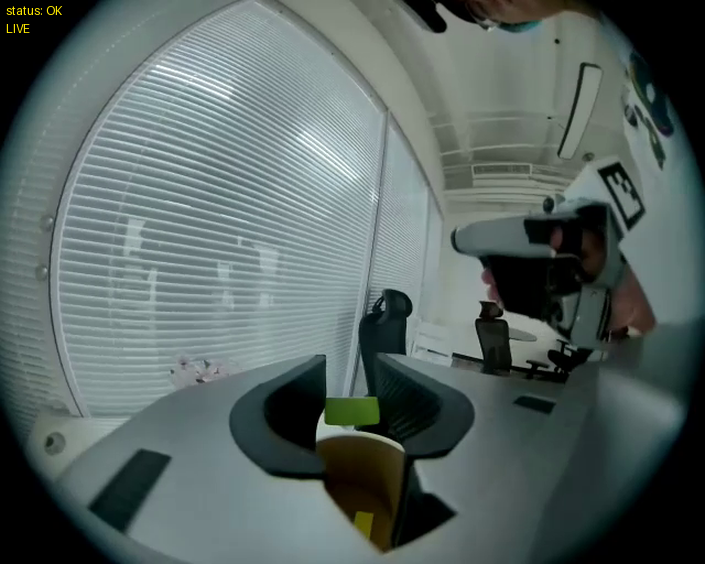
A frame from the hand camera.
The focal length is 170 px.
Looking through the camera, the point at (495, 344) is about one hundred twenty-seven centimetres away.
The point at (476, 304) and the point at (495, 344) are one hundred forty-two centimetres apart.
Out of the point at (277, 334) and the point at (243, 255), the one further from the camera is the point at (277, 334).
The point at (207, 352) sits thirty-three centimetres from the camera.
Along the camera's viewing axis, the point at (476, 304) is two hundred forty-six centimetres out.
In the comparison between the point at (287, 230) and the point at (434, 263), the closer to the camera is the point at (287, 230).
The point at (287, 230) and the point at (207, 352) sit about forty-two centimetres from each other.
